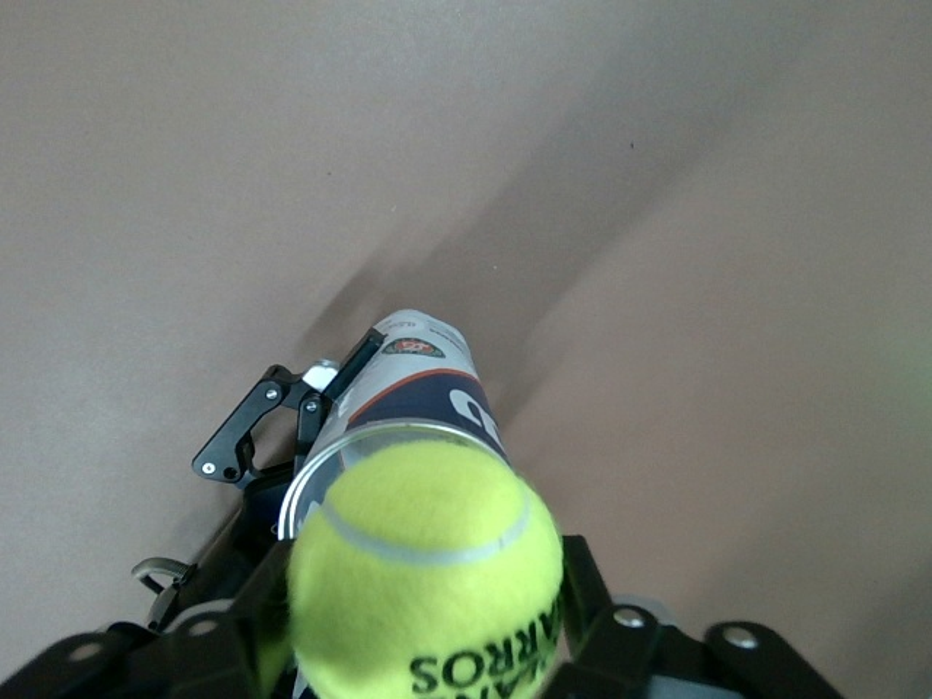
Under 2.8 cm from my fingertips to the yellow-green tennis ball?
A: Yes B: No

B: No

